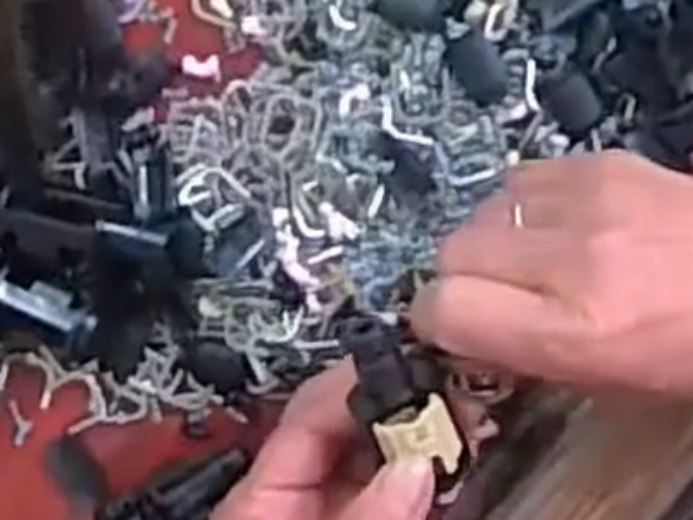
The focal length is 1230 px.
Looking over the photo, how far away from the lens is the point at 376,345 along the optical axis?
33.1 cm

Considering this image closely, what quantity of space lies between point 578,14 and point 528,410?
0.427 ft

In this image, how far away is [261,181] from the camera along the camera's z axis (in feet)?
1.318

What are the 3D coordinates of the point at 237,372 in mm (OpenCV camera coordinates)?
(-36, 38, 410)

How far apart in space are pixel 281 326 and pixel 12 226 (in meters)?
0.089

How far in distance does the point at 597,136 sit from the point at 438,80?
0.054m

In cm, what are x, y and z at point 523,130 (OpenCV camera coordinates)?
(5.6, -4.2, 39.1)

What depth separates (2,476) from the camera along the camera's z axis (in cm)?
42.2

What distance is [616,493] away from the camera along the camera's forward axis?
39.4 centimetres

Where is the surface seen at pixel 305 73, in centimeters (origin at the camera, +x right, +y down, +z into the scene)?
(-1.3, -6.0, 39.6)

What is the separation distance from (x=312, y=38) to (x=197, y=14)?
39 millimetres

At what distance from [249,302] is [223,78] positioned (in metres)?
0.073

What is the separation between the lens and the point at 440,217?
15.53 inches

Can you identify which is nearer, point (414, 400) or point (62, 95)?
point (414, 400)

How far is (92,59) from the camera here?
15.76 inches

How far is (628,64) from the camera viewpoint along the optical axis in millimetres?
382

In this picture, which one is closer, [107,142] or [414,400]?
[414,400]

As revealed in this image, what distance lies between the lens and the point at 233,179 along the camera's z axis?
402 mm

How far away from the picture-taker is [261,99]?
399 mm

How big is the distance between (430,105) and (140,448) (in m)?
0.151

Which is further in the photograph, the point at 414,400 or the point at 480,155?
the point at 480,155
